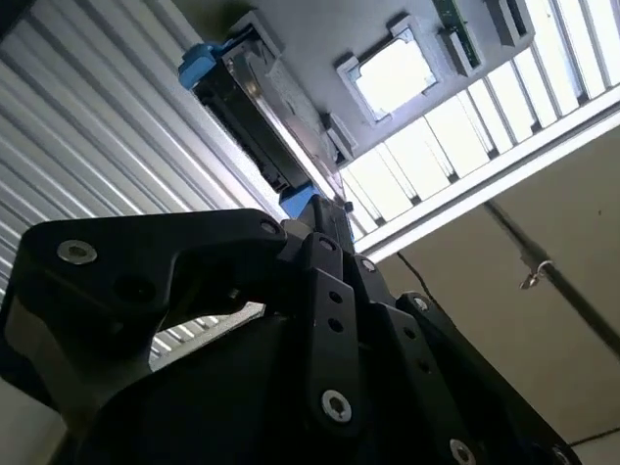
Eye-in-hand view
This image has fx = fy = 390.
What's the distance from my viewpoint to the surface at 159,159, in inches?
13.5
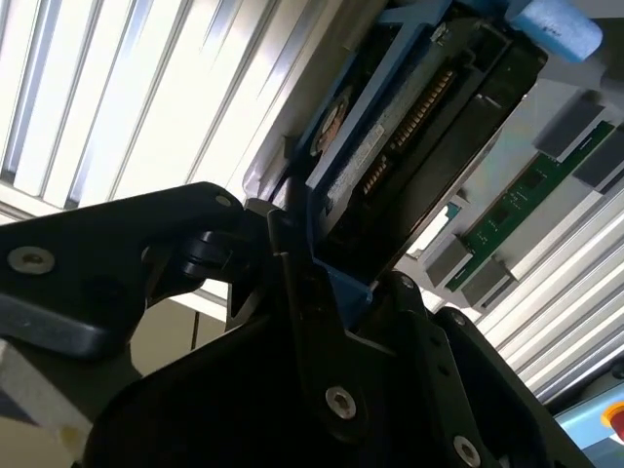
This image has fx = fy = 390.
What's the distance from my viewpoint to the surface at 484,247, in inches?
10.0
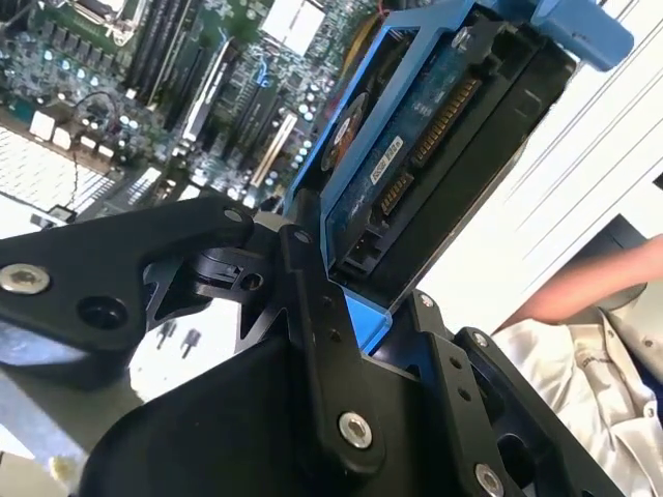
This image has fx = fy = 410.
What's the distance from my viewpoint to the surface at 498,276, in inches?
21.6
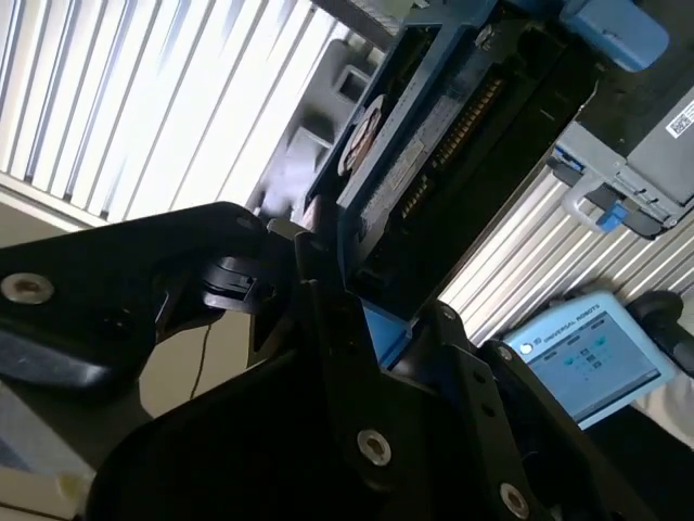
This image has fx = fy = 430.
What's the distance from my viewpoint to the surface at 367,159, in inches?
5.7
